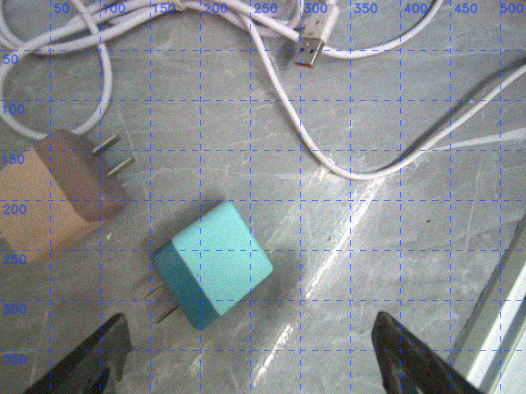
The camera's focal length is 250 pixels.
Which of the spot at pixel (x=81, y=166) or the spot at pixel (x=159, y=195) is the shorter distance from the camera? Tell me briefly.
The spot at pixel (x=81, y=166), I think.
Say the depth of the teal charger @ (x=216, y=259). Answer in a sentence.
Its depth is about 11.7 cm.
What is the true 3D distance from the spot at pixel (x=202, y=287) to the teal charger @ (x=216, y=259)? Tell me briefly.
About 1.3 cm apart.
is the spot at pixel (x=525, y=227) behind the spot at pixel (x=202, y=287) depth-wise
Yes
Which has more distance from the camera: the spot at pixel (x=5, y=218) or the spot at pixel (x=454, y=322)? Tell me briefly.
The spot at pixel (x=454, y=322).
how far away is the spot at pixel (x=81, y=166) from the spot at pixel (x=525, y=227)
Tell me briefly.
Straight line: 25.9 cm.
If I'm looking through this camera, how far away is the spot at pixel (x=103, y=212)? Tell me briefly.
11.3 cm, roughly.
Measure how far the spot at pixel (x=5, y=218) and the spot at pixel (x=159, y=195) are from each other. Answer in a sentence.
That's roughly 6.5 cm.
